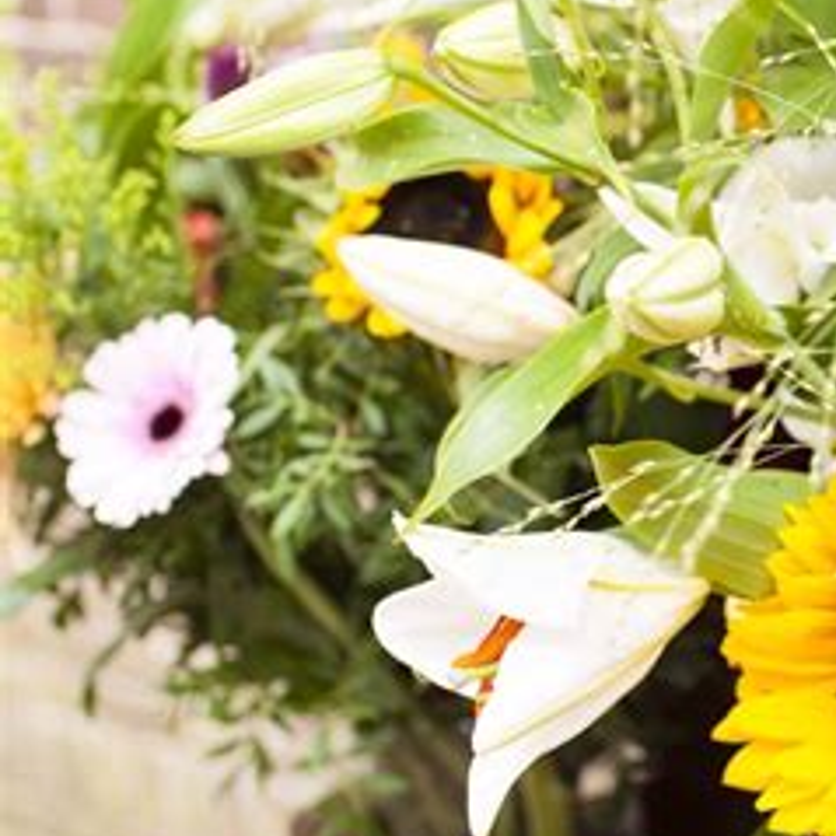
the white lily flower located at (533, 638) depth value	1.24 m.
